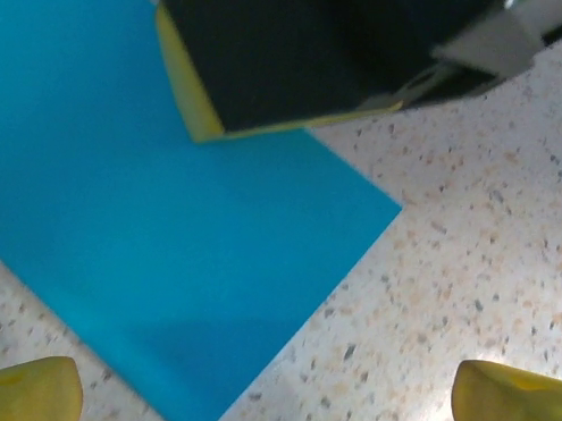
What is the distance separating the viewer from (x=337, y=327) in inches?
5.81

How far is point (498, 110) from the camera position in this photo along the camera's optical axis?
0.17 m

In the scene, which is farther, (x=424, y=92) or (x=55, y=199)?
(x=55, y=199)

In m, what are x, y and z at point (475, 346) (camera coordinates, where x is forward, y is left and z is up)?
(0.152, -0.066, -0.046)

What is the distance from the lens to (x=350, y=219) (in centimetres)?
15.3

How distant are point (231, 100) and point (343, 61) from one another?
2.7 cm

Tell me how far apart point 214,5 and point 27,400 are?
8.2 cm

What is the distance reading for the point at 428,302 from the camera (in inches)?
6.04

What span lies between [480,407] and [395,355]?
0.07m

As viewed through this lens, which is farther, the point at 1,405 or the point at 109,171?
the point at 109,171

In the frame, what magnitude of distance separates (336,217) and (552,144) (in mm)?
92

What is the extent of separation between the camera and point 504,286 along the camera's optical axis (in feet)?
0.52

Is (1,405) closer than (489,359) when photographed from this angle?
Yes

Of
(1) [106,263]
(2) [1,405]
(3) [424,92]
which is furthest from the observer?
(1) [106,263]

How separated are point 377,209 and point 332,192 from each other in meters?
0.02

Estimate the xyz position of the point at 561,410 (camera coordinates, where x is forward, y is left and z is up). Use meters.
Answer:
(0.071, -0.045, -0.032)

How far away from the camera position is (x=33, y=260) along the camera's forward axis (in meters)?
0.14

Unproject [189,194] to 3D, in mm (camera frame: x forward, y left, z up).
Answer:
(144, 30, 5)

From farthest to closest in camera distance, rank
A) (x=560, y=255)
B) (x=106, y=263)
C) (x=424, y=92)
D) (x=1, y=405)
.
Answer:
1. (x=560, y=255)
2. (x=106, y=263)
3. (x=424, y=92)
4. (x=1, y=405)

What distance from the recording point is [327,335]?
0.481ft

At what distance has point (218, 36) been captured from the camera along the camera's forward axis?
0.299 feet

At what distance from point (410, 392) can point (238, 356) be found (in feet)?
0.19

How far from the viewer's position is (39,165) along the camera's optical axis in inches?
5.72
